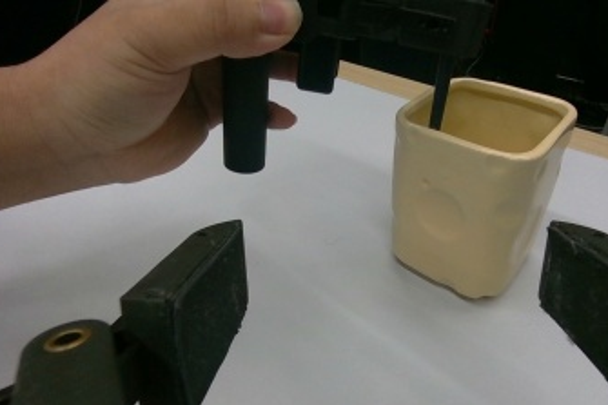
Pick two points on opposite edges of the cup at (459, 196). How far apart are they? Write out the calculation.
True size ≈ 12.9 cm
Edges: (431, 279), (498, 84)
Size in the image = √((498 - 431)² + (279 - 84)²) = 206 px
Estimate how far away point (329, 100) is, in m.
0.503
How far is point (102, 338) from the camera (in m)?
0.061
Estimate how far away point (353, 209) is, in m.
0.329
